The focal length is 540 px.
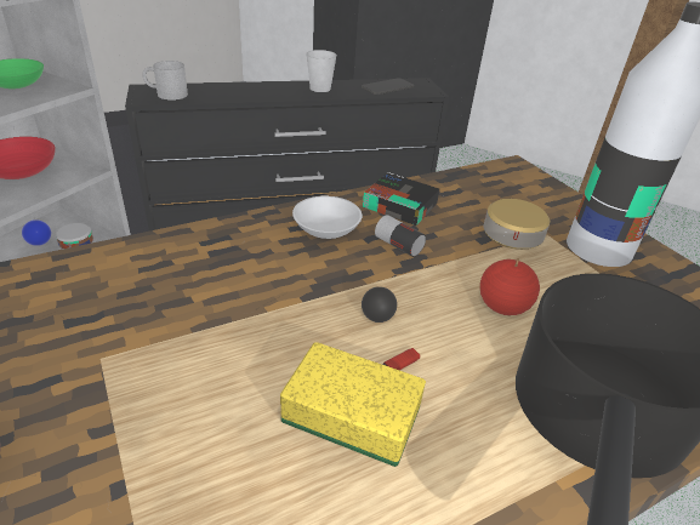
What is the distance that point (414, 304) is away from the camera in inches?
24.93

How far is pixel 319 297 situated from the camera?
63.3 cm

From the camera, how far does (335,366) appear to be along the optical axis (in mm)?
496

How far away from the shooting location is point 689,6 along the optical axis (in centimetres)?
56.9

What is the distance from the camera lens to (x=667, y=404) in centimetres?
53.3

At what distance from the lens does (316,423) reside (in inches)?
18.49

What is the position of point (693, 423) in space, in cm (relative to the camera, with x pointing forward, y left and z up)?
(42.2, -26.7, -12.6)

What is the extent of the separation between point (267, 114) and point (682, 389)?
1.239m

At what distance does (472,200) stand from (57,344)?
596mm

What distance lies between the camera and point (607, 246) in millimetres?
706

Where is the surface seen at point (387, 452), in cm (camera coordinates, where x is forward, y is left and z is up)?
(45.3, -3.2, -16.0)

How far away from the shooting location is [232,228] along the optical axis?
73.6 cm

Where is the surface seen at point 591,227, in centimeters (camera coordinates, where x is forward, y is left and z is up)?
(70.7, -31.4, 4.6)

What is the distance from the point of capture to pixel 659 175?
0.641 meters
